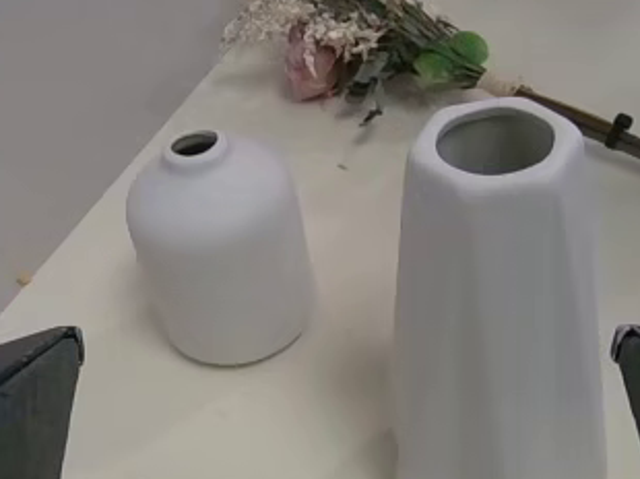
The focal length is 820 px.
the depth at point 539,389 in centimeters?
about 21.9 cm
Say the depth of point 440,426. I need it in centimeters.
about 23.4 cm
Compute the depth of point 221,300 in camera coordinates. I need it in centimeters.
about 29.4 cm
Can you tell me which is farther away, point 537,71 or point 224,254?
point 537,71
Between point 537,71 and point 539,389, what's the distance in centimeters?
about 27.5 cm
